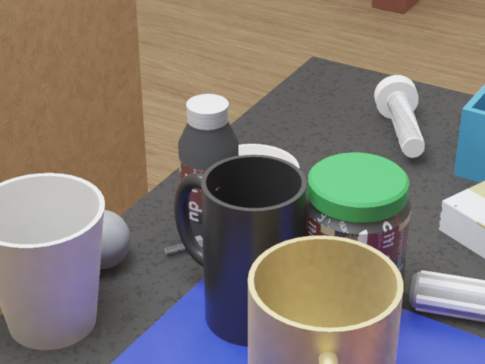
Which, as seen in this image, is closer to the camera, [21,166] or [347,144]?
[347,144]

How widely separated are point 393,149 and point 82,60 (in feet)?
1.23

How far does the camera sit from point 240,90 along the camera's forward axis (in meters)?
2.63

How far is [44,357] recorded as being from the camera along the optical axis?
658 millimetres

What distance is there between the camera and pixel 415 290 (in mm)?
682

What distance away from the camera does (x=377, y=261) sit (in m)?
0.59

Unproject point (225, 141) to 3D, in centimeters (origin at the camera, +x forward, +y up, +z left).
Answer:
(73.1, 2.9, 1.2)

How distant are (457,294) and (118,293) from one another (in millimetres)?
233

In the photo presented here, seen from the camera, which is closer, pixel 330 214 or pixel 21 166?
pixel 330 214

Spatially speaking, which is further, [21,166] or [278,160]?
[21,166]

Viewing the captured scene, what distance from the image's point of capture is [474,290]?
2.210 feet

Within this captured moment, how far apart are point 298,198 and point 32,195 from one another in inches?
7.20

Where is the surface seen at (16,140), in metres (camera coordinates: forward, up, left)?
(1.021, 0.041, 0.227)

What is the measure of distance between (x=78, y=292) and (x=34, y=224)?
69 mm

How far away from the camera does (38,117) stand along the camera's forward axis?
1.04m

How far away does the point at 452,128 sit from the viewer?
0.91m

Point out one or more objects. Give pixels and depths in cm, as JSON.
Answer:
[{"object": "bolt", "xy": [399, 109], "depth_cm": 88.4}]

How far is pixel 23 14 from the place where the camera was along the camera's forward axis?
978 mm
